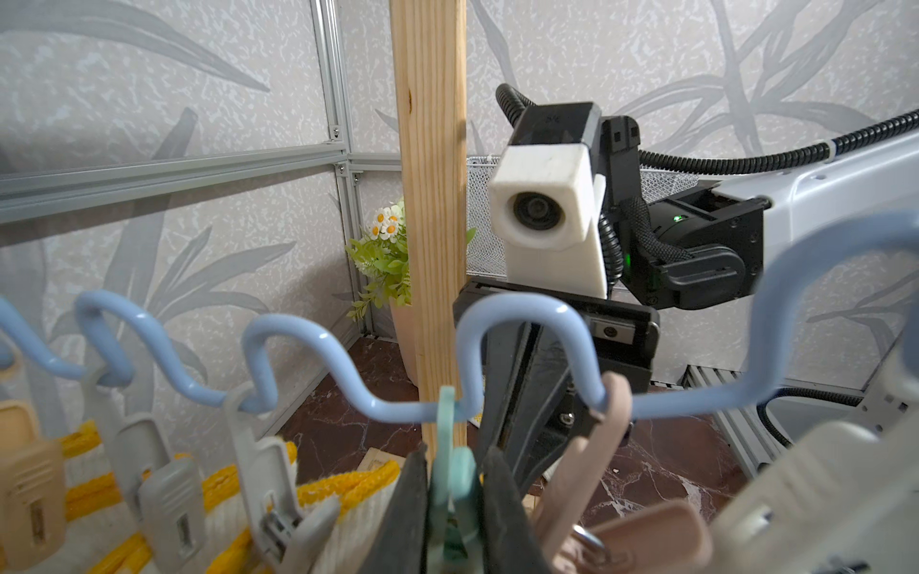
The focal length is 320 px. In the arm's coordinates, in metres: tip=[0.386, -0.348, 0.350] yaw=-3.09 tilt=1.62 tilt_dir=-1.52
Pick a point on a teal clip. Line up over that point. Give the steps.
Teal clip: at (454, 541)
Going straight down, the gripper lands at: (458, 467)
Offset right in the picture ≈ 0.000 m
Offset up in the picture ≈ -0.027 m
Picture right, in the arm's axes = (cos(yaw), sin(yaw)) = (cos(-3.09), sin(-3.09)) = (-0.999, -0.052)
Picture up, in the arm's axes = (-sin(yaw), cos(yaw)) = (0.052, -0.999)
Move = offset right · picture right + offset up · picture up = 0.000 · (-0.999, -0.052) + (-0.027) · (0.052, -0.999) = (-0.001, 0.027) m
Goal = tip + move = (0.386, -0.348) + (-0.001, 0.027) = (0.385, -0.321) m
Length of the move = √((-0.001)² + 0.027²) = 0.027 m
Lined up before the move (within 0.02 m)? 0.027 ≥ 0.02, so no
